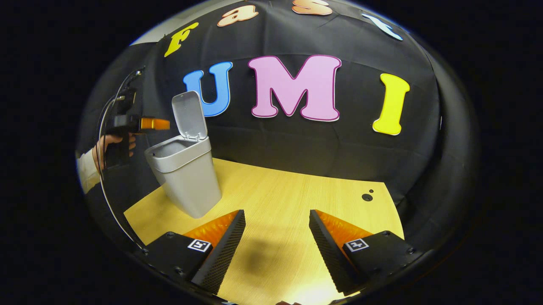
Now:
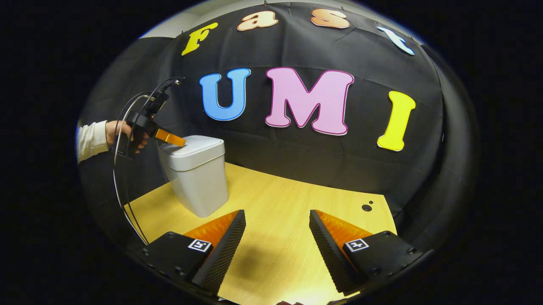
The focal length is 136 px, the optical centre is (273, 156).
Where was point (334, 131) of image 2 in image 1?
[325, 117]
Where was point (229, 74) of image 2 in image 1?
[211, 69]
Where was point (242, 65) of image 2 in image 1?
[223, 58]
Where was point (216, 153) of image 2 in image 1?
[202, 151]
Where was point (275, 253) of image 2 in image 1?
[273, 250]
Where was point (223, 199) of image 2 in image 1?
[216, 197]
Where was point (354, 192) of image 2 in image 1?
[352, 181]
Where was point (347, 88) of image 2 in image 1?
[334, 72]
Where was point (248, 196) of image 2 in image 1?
[242, 192]
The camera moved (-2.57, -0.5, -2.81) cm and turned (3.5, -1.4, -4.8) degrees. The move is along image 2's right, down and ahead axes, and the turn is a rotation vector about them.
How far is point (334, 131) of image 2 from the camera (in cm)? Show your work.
Match in image 1: (325, 117)
Lens distortion: too large to triangulate
Depth ≈ 50.5 cm
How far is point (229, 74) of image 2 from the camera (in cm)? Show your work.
Match in image 1: (211, 69)
Lens distortion: too large to triangulate
Depth ≈ 53.3 cm
